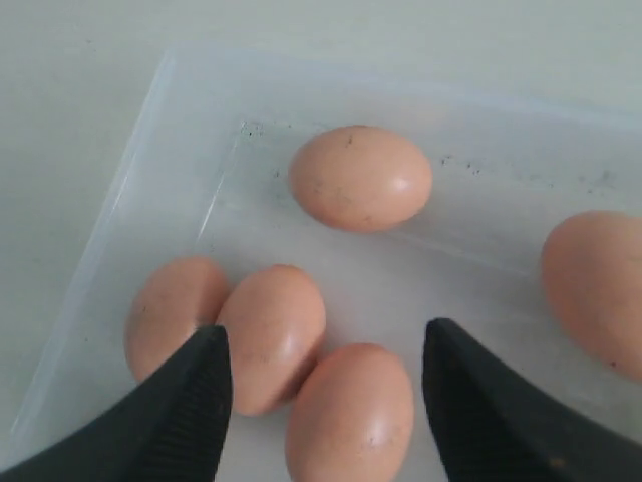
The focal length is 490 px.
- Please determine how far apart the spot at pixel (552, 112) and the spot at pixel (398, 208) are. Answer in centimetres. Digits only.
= 8.4
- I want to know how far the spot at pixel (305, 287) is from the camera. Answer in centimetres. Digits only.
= 19.3
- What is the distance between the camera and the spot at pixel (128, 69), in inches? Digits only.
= 11.5
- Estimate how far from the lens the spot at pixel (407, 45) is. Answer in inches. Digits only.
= 9.4
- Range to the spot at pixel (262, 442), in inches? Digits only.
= 8.5
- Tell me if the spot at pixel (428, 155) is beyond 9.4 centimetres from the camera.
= Yes
